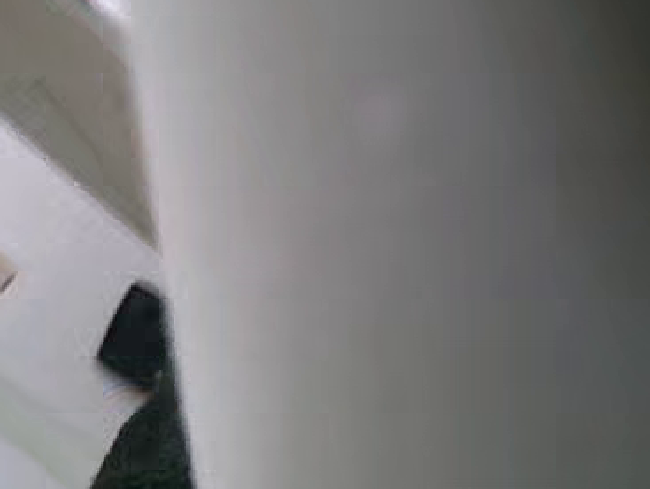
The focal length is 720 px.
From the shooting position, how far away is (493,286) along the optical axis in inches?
2.05

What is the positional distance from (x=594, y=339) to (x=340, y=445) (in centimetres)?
2.1

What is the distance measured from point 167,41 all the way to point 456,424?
3.7 cm

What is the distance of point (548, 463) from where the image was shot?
0.056 m

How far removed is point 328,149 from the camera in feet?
0.170

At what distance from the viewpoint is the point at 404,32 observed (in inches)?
1.95

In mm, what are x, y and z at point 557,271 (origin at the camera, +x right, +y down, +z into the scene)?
(17, 2, 51)

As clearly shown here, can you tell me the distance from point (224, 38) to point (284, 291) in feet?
0.064

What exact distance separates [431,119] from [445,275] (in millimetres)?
11

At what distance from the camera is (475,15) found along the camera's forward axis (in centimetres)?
4.9

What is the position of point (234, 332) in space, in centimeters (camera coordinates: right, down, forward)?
(-0.7, 0.7, 5.9)

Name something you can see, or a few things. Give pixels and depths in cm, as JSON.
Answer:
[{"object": "leg", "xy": [472, 256], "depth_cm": 5.2}]

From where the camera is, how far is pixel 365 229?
5.3cm

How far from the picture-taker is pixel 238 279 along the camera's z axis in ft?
0.188

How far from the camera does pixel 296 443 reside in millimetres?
60
